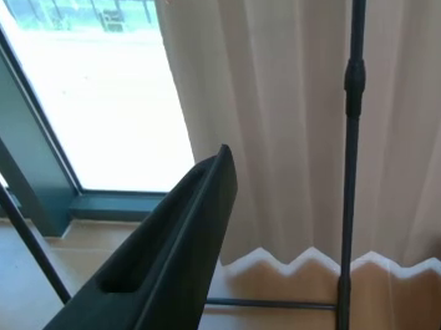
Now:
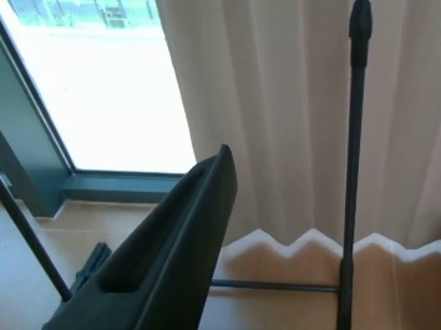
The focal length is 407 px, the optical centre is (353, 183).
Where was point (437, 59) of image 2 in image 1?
[435, 80]
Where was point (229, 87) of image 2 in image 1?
[227, 103]
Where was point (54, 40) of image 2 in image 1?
[52, 47]
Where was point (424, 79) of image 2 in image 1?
[421, 98]
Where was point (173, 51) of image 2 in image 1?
[170, 70]
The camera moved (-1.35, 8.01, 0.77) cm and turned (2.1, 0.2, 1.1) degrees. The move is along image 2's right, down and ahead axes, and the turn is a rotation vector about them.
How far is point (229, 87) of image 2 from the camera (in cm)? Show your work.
In image 1: (227, 103)
Lens distortion: small
Without the rotation = (227, 103) rotated by (-2.1, -0.2, -1.1) degrees = (225, 121)
Shift in y = 121 − 87 = 34 px
Pixels from centre = 121 − 183 = -62 px
Depth = (focal length × move down − pixels from centre × move ahead) ÷ shift = (407 × 8.01 − (-62) × 0.77) ÷ 34 = (3260.07 − (-47.74)) ÷ 34 = 3307.81 ÷ 34 = 97.3 cm
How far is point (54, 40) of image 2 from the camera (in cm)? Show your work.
In image 1: (52, 47)
Lens distortion: too large to triangulate
Depth ≈ 115.1 cm
